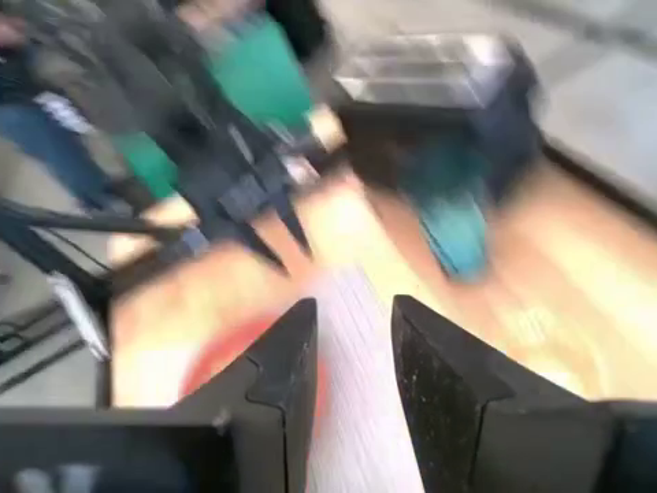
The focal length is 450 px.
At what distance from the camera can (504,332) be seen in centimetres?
50.1

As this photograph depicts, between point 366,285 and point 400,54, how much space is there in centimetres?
31.4

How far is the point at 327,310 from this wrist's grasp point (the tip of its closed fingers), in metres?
0.507

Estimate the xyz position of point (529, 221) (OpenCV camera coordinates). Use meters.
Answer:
(0.257, -0.033, 0.579)

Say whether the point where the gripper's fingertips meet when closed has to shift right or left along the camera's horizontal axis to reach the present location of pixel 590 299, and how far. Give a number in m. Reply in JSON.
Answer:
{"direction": "right", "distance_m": 0.277}

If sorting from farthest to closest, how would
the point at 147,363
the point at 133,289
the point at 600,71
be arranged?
the point at 600,71 → the point at 133,289 → the point at 147,363

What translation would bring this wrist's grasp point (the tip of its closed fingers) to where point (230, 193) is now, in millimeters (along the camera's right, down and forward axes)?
(-95, -66, 293)

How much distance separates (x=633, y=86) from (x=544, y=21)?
761 mm

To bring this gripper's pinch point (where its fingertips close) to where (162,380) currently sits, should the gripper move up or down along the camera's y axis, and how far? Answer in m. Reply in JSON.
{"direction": "down", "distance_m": 0.181}

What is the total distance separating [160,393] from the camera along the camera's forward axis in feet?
2.082

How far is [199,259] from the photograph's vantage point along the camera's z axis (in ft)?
2.610

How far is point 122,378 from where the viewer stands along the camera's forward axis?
2.237ft

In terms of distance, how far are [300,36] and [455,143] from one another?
2.837 m

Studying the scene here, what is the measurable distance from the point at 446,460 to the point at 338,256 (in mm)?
593

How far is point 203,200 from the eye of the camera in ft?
1.308

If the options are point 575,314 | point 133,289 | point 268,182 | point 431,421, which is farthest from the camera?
point 133,289

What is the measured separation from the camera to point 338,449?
1.574ft

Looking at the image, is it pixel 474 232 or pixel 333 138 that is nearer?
pixel 474 232

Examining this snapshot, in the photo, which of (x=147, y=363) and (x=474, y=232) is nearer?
(x=474, y=232)

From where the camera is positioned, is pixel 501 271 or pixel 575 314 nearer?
pixel 575 314

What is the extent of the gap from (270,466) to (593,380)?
0.485 metres

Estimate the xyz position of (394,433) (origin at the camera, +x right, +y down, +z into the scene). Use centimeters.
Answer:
(7.0, 19.7, 47.0)

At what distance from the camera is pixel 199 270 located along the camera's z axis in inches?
30.48

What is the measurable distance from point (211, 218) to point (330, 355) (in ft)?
0.818

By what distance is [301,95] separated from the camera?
203.4cm

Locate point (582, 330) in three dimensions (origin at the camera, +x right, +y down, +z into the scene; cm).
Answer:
(26.4, 8.7, 47.1)

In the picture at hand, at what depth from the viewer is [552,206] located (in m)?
0.580
